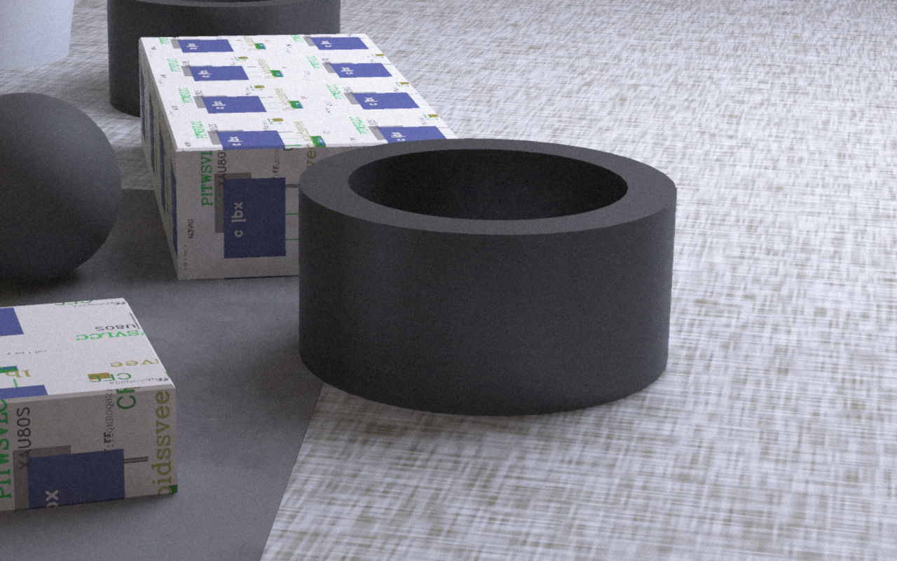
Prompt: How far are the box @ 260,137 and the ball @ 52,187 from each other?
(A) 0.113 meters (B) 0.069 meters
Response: (B)

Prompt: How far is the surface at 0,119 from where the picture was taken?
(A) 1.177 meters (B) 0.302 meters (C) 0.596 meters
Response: (C)

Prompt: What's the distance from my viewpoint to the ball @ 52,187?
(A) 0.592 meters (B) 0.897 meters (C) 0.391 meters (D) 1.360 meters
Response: (A)

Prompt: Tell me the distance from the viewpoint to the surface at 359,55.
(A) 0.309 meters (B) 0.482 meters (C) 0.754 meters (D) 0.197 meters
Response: (C)

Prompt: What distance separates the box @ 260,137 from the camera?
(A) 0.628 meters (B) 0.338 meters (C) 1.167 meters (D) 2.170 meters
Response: (A)

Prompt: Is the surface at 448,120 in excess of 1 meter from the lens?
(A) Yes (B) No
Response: (B)

